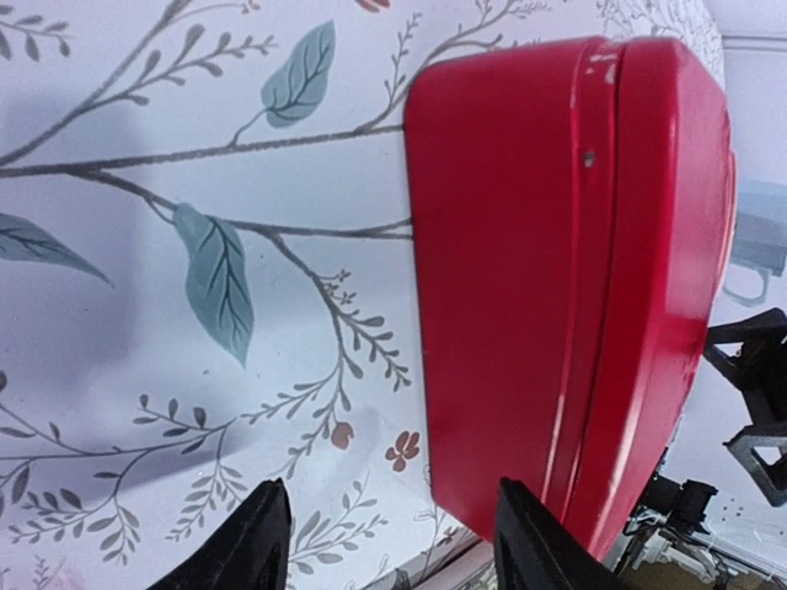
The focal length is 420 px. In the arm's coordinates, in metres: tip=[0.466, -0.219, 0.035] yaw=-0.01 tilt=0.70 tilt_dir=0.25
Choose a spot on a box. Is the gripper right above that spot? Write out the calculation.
Box: pixel (565, 283)
Spot straight below the gripper: (321, 439)
Error right in the image: about 0.035 m
Error up in the image: about 0.052 m
Image right, in the arm's axes = (cos(yaw), sin(yaw)) = (cos(-0.01), sin(-0.01)) = (1.000, -0.010)
Image up, in the arm's axes = (-sin(yaw), cos(yaw)) = (0.010, 1.000)
Move = error right * image right + error up * image up = 0.035 * (1.000, -0.010) + 0.052 * (0.010, 1.000) = (0.036, 0.052) m
Goal = tip + move = (0.466, -0.219) + (0.036, 0.052) = (0.502, -0.167) m
Length of the move = sqrt(0.036^2 + 0.052^2) = 0.063 m
Lined up (within 0.02 m)? 0.063 >= 0.02, so no
